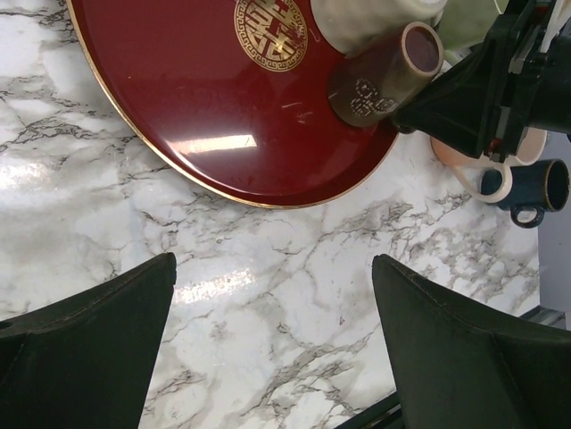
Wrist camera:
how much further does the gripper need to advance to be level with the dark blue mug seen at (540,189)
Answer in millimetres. That'd be 203 millimetres.
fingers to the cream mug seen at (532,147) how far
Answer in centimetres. roughly 36.6 centimetres
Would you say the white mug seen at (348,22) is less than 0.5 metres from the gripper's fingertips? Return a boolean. true
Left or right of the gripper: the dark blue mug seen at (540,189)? I'd say right.
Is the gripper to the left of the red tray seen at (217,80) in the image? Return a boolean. false
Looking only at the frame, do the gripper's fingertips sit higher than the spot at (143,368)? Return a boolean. True.
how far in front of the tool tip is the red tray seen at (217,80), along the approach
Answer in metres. 0.174 metres more.
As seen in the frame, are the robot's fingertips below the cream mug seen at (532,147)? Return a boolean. True.
